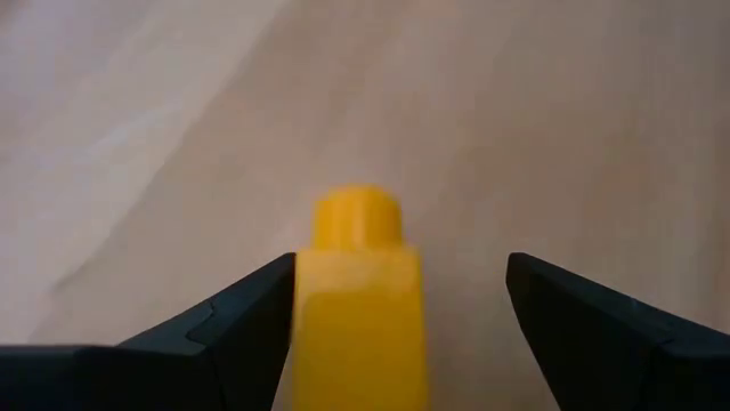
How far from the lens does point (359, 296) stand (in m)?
0.091

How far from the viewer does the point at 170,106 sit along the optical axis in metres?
0.136

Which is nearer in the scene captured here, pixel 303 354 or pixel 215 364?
pixel 215 364

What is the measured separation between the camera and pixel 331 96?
141 millimetres

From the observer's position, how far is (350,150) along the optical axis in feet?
0.440

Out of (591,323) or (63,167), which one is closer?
(591,323)

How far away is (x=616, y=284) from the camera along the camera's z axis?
12.4cm

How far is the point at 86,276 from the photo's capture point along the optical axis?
0.114 m

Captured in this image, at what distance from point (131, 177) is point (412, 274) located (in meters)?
0.102

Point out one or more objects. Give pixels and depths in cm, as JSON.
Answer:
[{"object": "yellow block", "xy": [356, 301], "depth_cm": 9.1}]

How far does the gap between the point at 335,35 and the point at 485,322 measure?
12.3 centimetres

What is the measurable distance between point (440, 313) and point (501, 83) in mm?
94

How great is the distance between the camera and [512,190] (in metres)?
0.133

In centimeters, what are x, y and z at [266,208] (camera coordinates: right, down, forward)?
(-3.4, 0.0, 12.5)

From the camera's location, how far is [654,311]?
6.8 cm

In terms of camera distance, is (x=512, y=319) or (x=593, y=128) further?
(x=593, y=128)

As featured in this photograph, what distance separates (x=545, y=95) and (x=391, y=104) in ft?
0.206

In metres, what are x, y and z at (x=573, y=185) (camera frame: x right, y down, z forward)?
(0.076, -0.009, 0.135)
